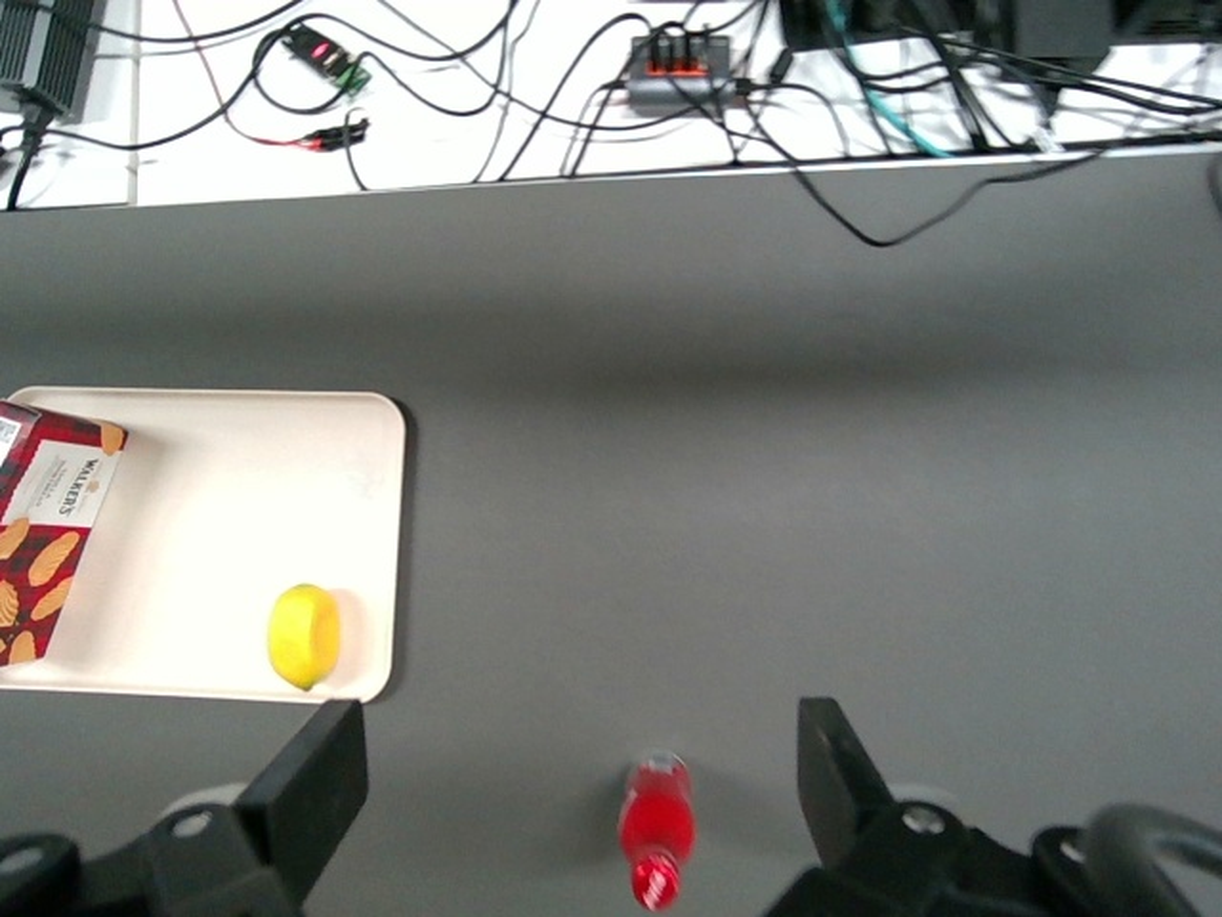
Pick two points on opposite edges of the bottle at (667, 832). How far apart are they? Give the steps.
Physical span ≈ 5.2 cm
Endpoints: (619, 832), (695, 832)
Span in pixels = 695 − 619 = 76 px
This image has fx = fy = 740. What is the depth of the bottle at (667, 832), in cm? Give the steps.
Distance from the camera = focal length × physical span ÷ span in pixels = 740 × 5.2 ÷ 76 = 50.6 cm
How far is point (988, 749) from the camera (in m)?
0.596
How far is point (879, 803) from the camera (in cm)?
10.1
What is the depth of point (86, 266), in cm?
68.2
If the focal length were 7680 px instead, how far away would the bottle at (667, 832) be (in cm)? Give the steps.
Distance from the camera = focal length × physical span ÷ span in pixels = 7680 × 5.2 ÷ 76 = 525.5 cm
